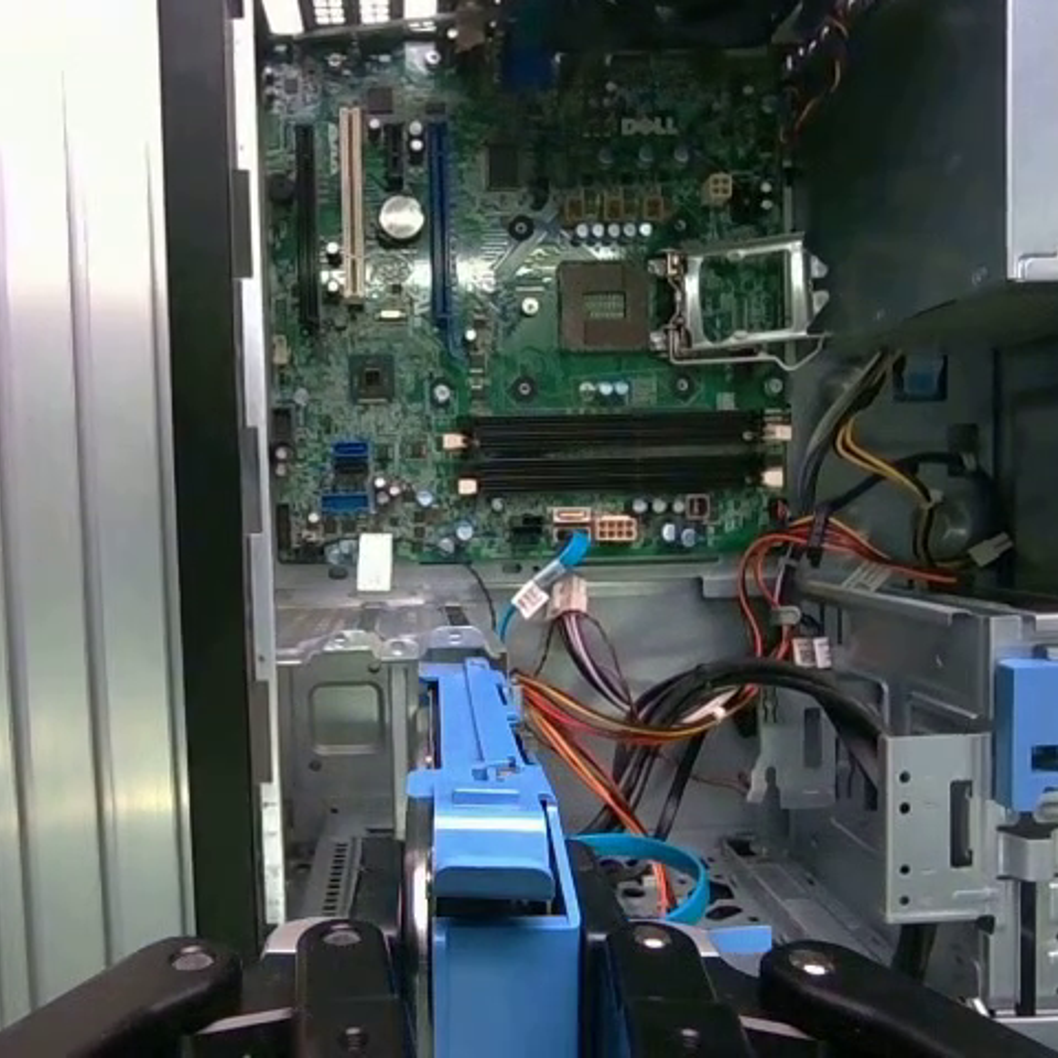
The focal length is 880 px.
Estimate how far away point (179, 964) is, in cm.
10.1
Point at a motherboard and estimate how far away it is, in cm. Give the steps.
Location: (479, 232)
Opposite edges: (522, 76), (529, 557)
Apparent size = sqrt((529 - 522)^2 + (557 - 76)^2) = 481 px
True size ≈ 22.6 cm
Distance from the camera = focal length * true size / apparent size = 880 * 22.6 / 481 = 41.3 cm
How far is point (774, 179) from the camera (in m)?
0.407
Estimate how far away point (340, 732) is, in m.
0.434
